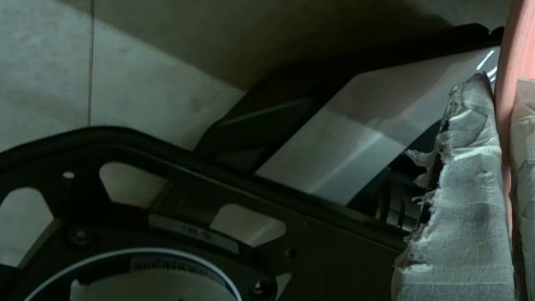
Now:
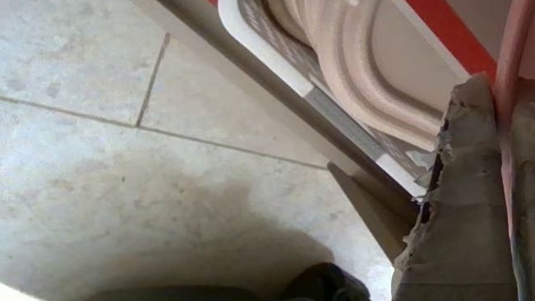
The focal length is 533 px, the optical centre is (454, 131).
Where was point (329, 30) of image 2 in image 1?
out of view
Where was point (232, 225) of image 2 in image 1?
[378, 9]
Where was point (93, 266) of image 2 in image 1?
[266, 52]
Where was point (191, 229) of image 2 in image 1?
[343, 13]
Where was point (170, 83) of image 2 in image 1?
out of view
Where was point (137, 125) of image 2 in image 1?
out of view
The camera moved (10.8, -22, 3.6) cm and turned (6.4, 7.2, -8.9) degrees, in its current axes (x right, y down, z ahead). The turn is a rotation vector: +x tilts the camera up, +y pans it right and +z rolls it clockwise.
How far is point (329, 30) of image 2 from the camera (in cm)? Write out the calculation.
Match in image 1: out of view, so can't triangulate
Depth ≈ 24.9 cm
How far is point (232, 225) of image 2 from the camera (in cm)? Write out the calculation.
Match in image 1: (378, 9)
Lens distortion: small
Without the rotation = (378, 9) rotated by (-6.4, -7.2, 8.9) degrees = (326, 53)
Disparity in y = 53 - 225 = -172 px
Pixels from centre = 53 - 131 = -78 px
Depth = (focal length * move down - pixels from centre * move ahead) / disparity = (533 * (-22) - (-78) * 3.6) / (-172) = (-11726 - (-280.8)) / (-172) = -11445.2 / (-172) = 66.5 cm
